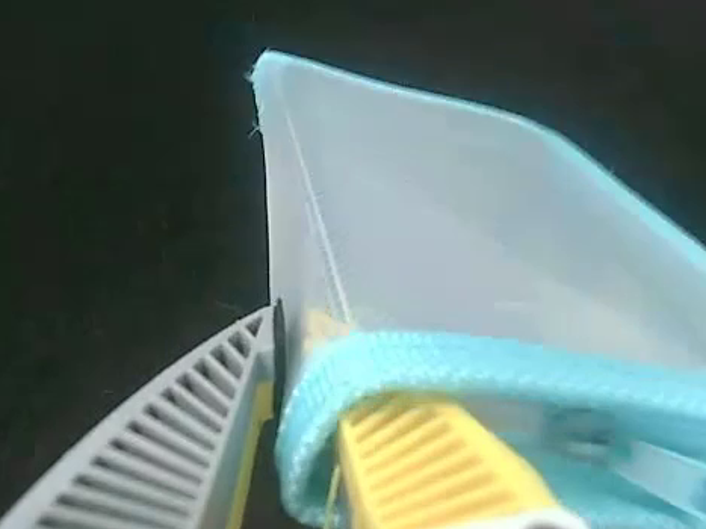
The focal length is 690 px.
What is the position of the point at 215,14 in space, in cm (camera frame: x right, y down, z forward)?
(-7.1, -12.9, 34.9)

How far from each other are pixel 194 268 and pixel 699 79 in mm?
298

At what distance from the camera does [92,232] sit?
11.26 inches

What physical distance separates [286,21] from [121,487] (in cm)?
30.7

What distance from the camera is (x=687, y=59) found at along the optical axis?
1.274 ft

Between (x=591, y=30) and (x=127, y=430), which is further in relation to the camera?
(x=591, y=30)

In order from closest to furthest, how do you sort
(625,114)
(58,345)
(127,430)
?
(127,430)
(58,345)
(625,114)

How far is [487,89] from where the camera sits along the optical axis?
355 mm

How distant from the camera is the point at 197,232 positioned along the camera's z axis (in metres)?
0.293

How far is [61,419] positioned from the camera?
252 mm

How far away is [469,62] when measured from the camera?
362 millimetres

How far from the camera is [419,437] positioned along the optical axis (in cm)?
10.0

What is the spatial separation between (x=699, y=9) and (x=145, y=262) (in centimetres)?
35.5

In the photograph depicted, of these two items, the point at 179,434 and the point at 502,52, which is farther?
the point at 502,52

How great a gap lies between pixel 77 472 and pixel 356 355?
0.144 feet

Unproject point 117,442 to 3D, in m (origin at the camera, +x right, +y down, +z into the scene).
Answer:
(-0.034, 0.025, 0.100)

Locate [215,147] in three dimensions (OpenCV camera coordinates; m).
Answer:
(-0.063, -0.054, 0.314)

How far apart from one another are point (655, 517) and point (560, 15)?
0.329 metres

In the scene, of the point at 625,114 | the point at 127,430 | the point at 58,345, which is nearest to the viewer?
the point at 127,430

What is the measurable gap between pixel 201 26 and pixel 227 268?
13.7 cm

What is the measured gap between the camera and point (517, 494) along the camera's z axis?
3.47 inches

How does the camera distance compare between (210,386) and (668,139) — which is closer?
(210,386)

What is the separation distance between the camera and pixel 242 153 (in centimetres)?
31.5
